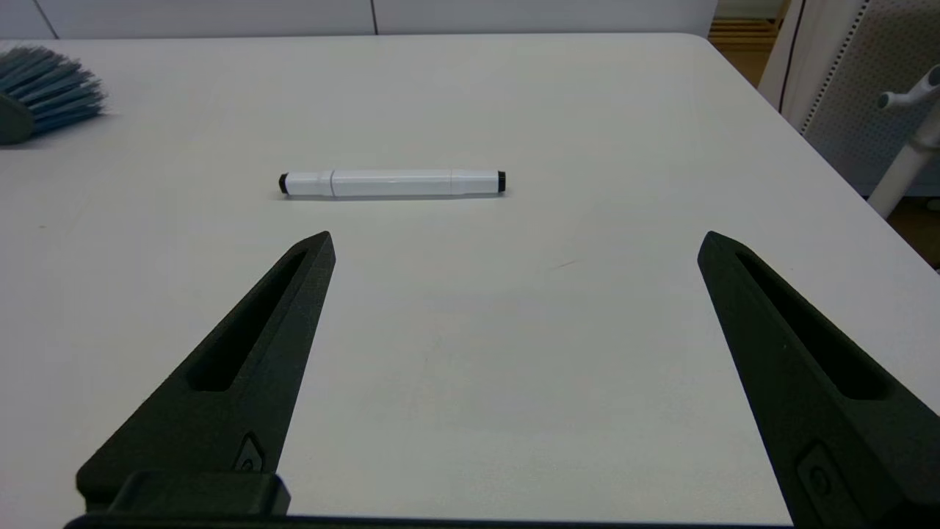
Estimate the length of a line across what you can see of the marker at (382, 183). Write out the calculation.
Physical span ≈ 16.0 cm
Endpoints: (279, 183), (504, 183)
Span in pixels = 504 - 279 = 225 px
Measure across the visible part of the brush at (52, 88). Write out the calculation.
Physical span ≈ 6.8 cm
Endpoints: (52, 51), (52, 130)
Span in pixels = 130 - 51 = 79 px
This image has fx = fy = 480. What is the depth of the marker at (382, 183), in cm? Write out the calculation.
Distance from the camera = focal length · physical span / span in pixels = 480 · 16.0 / 225 = 34.1 cm
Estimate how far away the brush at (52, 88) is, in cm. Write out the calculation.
Distance from the camera = focal length · physical span / span in pixels = 480 · 6.8 / 79 = 41.3 cm
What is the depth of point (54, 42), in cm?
60.1
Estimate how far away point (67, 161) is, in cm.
39.7
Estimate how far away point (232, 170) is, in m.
0.377
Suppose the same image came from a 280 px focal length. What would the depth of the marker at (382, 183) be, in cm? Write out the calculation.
Distance from the camera = focal length · physical span / span in pixels = 280 · 16.0 / 225 = 19.9 cm
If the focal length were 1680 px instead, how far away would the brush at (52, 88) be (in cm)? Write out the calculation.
Distance from the camera = focal length · physical span / span in pixels = 1680 · 6.8 / 79 = 144.6 cm
